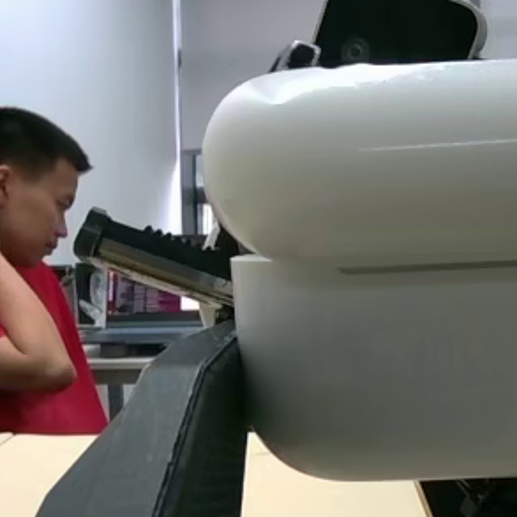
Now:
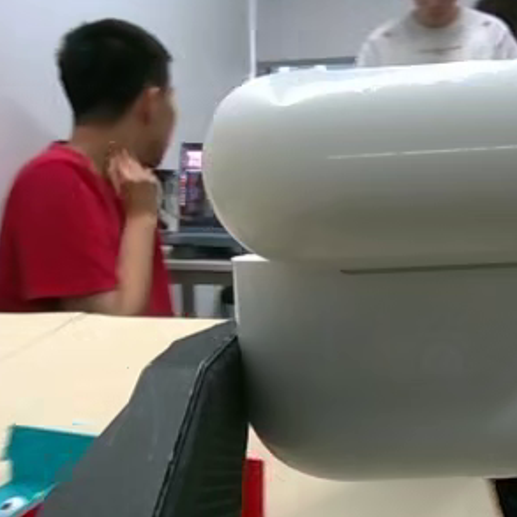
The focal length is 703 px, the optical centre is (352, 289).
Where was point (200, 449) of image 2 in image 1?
on the gripper
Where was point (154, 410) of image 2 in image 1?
on the gripper
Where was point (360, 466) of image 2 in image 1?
on the gripper
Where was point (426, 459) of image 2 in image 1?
on the gripper
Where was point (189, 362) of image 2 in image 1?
on the gripper
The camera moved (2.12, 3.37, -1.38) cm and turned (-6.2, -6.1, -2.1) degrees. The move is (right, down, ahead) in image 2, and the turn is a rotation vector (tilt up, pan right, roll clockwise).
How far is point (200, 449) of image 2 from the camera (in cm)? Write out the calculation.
Match in image 1: it moves with the camera, so can't triangulate
Estimated depth: about 7.1 cm
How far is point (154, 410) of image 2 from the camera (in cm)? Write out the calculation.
Match in image 1: it moves with the camera, so can't triangulate
Estimated depth: about 7.4 cm
